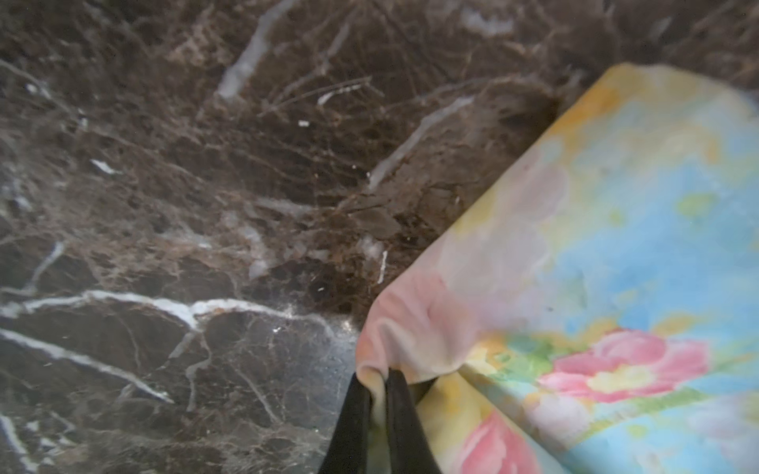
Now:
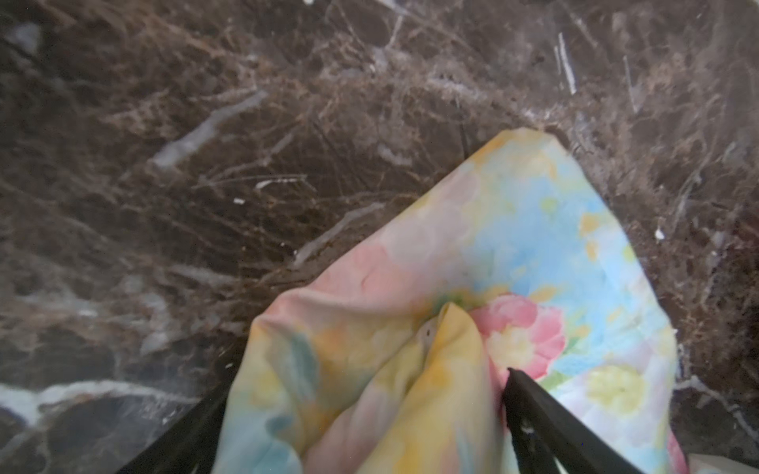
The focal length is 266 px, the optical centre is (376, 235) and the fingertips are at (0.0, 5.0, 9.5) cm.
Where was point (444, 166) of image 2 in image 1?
[567, 21]
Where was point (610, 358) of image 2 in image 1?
out of view
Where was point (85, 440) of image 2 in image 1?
[228, 341]
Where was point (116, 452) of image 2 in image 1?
[250, 351]
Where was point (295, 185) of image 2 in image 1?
[359, 92]
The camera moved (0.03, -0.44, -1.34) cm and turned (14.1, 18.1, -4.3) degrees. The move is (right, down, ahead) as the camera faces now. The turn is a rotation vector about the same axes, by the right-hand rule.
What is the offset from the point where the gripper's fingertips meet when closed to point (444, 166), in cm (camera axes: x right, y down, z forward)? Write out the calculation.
Same point in image 1: (567, 21)
Lens distortion: small, but non-square pixels can throw off triangulation
Estimated depth ≈ 11.3 cm
Right of the camera = (x − centre x) × depth ÷ focal length = (444 − 376) × 11.3 ÷ 266 = 2.9 cm
Down from the camera = (y − centre y) × depth ÷ focal length = (166 − 235) × 11.3 ÷ 266 = -2.9 cm
From the fingertips = (right, down, depth) − fingertips = (2.9, -2.9, 11.3) − (0.0, 5.0, 9.5) = (2.9, -7.9, 1.8) cm
Between the fingers? no
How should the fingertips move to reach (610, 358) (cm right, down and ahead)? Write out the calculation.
Same point in image 1: out of view, so can't triangulate
Estimated depth ≈ 12.1 cm
Right of the camera ≈ 10.7 cm
Down from the camera ≈ 5.2 cm
From the fingertips = (right, down, depth) − fingertips = (10.7, 5.2, 12.1) − (0.0, 5.0, 9.5) = (10.7, 0.2, 2.6) cm
Between the fingers? no
